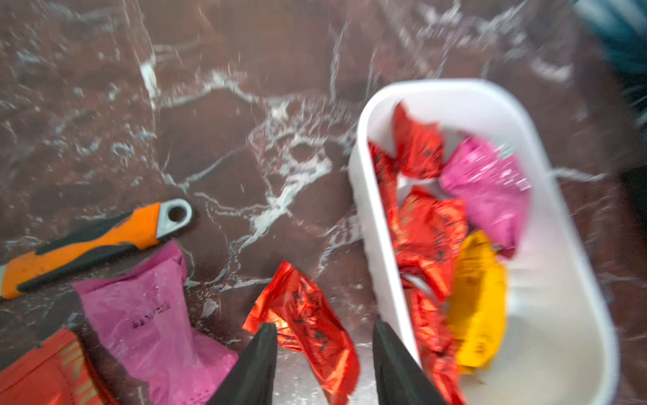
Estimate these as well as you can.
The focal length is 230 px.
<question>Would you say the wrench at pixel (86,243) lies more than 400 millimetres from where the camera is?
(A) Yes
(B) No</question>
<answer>(B)</answer>
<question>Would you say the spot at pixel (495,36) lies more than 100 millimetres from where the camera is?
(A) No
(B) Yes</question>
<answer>(B)</answer>
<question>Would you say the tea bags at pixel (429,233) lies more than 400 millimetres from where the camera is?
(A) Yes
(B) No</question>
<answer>(B)</answer>
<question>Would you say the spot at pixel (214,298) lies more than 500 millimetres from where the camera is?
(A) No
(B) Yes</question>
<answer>(A)</answer>
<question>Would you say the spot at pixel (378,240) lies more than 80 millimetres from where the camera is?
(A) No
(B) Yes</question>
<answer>(B)</answer>
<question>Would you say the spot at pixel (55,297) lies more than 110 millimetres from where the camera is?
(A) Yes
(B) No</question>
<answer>(A)</answer>
